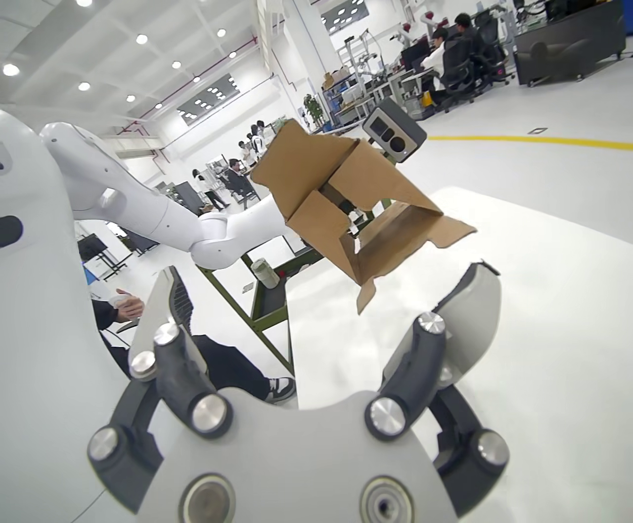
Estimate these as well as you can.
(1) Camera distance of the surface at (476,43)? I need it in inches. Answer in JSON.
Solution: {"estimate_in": 120.3}
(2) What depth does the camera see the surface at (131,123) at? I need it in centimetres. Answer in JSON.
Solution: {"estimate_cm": 545.5}
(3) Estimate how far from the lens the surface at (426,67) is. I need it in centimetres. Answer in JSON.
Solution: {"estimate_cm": 331.7}
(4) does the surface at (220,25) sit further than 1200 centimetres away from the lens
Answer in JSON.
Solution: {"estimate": false}
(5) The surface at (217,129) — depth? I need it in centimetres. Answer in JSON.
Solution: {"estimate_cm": 579.0}
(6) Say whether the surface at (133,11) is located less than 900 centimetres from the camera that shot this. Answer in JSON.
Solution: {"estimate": true}
